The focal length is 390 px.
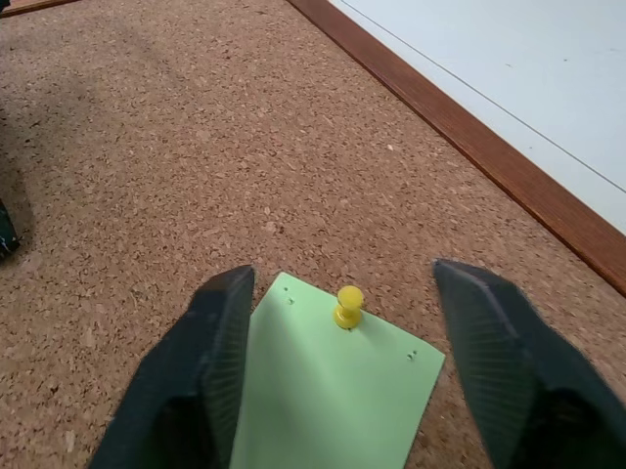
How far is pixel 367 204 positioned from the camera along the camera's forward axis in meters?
0.130

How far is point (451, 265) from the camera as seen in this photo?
10.5 centimetres

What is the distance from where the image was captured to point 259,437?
0.090 meters

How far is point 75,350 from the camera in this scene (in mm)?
102

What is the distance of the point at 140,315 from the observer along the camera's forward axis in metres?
0.108

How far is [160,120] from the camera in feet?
0.508

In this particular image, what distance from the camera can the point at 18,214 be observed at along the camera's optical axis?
0.128 meters

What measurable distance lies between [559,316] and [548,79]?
0.428 ft

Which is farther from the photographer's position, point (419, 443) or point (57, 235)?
point (57, 235)

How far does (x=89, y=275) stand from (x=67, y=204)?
0.105 feet

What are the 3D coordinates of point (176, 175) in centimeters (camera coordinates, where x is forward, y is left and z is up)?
(13.8, 4.7, 2.2)

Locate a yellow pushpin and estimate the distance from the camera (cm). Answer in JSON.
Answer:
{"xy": [346, 304], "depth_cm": 9.6}

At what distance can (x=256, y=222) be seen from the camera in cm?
12.6

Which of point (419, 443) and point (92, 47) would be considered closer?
point (419, 443)

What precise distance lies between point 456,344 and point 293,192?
7.0 centimetres

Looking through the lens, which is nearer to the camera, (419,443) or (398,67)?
(419,443)

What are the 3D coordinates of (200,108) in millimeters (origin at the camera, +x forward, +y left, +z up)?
(159, 44, 53)

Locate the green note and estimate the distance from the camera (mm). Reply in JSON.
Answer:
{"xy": [329, 396], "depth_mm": 95}

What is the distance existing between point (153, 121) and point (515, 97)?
0.160 metres
